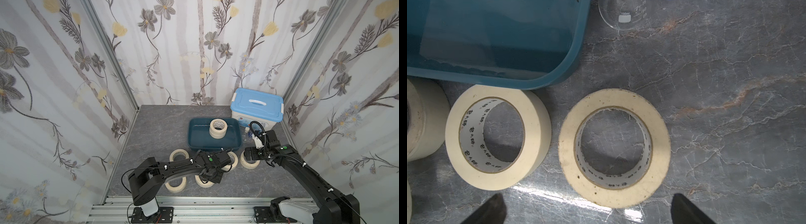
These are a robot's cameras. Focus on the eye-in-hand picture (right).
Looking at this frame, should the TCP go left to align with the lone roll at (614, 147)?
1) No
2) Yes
1
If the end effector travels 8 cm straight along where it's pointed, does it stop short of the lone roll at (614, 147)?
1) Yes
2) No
1
